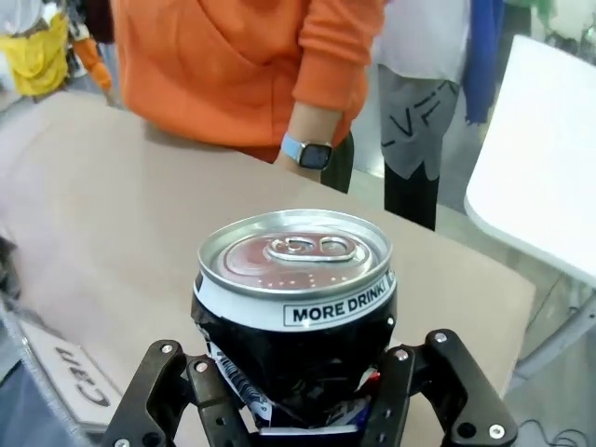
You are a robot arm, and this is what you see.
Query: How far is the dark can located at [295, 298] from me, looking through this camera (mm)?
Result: roughly 96 mm
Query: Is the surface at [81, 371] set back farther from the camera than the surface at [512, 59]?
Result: no
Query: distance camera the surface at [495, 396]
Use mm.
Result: roughly 83 mm
